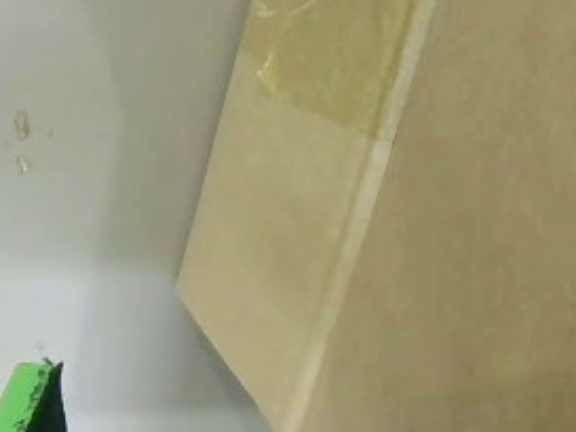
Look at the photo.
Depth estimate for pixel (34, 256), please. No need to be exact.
From the lens, pixel (34, 256) is about 28 cm away.
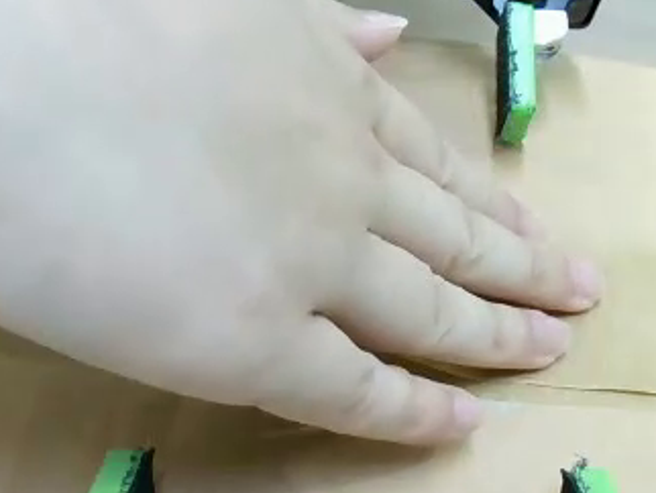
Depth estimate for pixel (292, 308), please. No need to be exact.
From the lens, pixel (292, 308) is about 12 cm away.
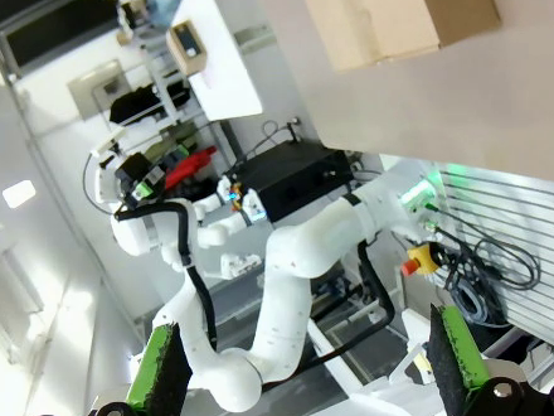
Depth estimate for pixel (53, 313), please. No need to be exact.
From the lens, pixel (53, 313) is about 337 cm away.
